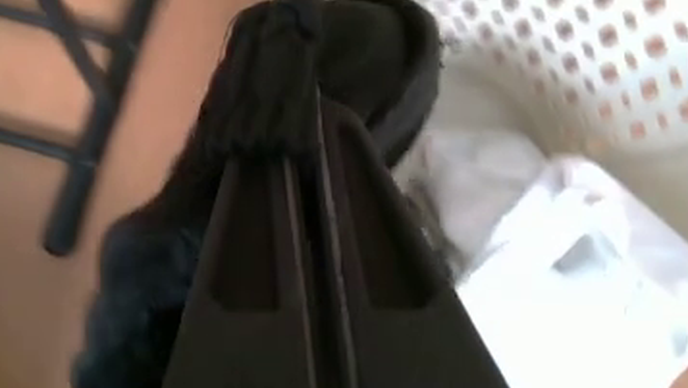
Of the two, the point at (669, 22) and the point at (507, 300), the one nearest the camera is the point at (507, 300).
Of the point at (195, 16) and the point at (56, 249), the more distant from the viewpoint is the point at (195, 16).
Between the point at (611, 242) and the point at (114, 178), the lens is nearest to the point at (611, 242).
The point at (149, 112) is at a depth of 77.8 cm.
